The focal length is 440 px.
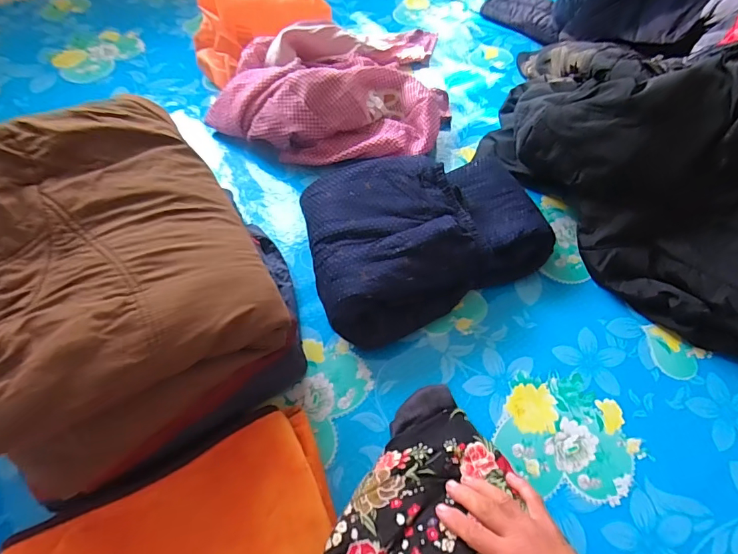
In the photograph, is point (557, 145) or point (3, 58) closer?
point (557, 145)

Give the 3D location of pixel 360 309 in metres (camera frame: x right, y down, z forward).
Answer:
(-0.009, 0.044, 0.606)

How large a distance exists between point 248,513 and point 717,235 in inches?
28.19

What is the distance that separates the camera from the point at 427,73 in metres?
1.01

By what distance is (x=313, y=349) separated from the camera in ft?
2.14

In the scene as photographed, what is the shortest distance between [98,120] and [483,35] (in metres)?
0.93

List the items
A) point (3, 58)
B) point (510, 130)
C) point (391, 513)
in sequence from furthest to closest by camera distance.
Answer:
1. point (3, 58)
2. point (510, 130)
3. point (391, 513)

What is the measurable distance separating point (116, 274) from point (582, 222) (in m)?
0.63

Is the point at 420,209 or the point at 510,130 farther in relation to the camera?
the point at 510,130

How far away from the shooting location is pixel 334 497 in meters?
0.55

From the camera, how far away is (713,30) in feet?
2.12

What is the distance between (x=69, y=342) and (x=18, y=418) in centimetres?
6.3

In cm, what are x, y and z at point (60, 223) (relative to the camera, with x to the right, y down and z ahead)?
(-29.3, -5.1, 45.7)

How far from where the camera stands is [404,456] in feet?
1.62

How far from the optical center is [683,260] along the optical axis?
612 millimetres

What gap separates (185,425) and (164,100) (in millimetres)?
726

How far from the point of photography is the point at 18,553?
486mm

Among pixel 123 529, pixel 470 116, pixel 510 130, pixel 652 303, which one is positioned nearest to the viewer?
pixel 123 529

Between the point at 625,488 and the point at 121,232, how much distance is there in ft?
2.12

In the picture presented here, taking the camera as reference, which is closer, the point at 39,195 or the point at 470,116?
the point at 39,195

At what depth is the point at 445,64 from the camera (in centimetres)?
103.1

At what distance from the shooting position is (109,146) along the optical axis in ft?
1.64

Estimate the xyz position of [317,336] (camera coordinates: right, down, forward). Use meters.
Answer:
(-0.074, 0.088, 0.667)
